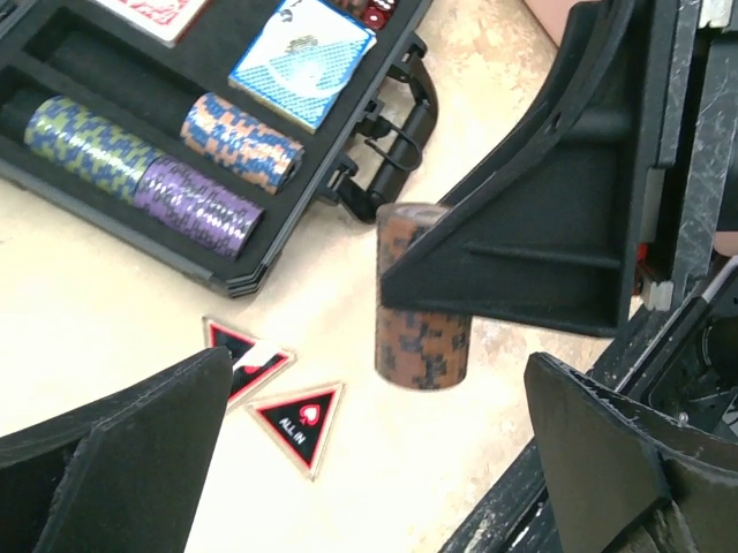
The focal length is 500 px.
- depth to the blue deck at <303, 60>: 34.2 cm.
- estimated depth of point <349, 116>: 35.6 cm.
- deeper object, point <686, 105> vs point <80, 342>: Point <80, 342>.
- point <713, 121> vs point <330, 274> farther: Point <330, 274>.
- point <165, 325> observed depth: 35.0 cm.
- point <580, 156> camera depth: 14.7 cm.
